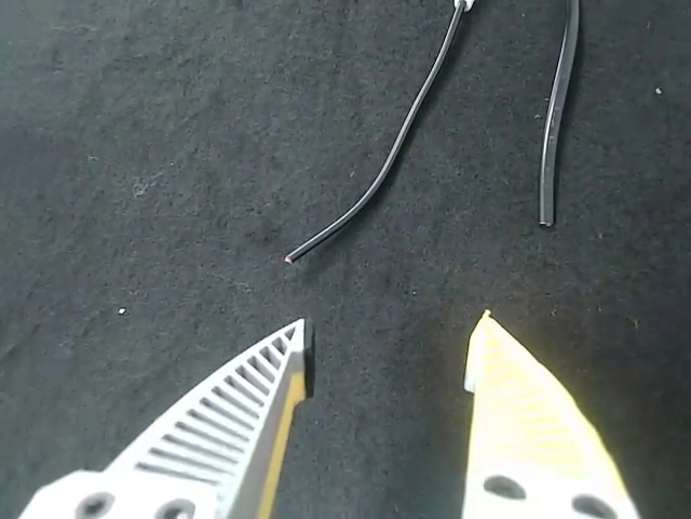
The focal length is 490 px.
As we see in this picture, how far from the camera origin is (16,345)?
195 mm

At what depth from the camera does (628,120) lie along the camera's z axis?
178mm

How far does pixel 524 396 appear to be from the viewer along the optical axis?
0.101 metres

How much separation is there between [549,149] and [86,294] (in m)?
0.185

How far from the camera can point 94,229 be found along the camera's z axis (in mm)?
205

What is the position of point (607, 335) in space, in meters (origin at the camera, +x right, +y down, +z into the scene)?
(0.087, 0.026, 0.156)

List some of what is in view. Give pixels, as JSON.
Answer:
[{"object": "thicker cord", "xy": [556, 120]}, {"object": "thin cord", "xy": [379, 178]}]

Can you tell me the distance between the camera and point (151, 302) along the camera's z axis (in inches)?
7.47

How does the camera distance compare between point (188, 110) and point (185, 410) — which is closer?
point (185, 410)

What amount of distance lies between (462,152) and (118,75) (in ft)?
0.532

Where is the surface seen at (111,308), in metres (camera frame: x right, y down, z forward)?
(-0.086, 0.022, 0.192)

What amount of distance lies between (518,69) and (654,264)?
0.088 m

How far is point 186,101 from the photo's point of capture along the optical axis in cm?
21.8

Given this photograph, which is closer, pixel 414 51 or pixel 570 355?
pixel 570 355

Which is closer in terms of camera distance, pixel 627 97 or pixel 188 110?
pixel 627 97

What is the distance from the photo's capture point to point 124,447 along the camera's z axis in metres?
0.174

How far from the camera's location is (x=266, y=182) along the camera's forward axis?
7.77 inches

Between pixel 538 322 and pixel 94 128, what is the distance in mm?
202
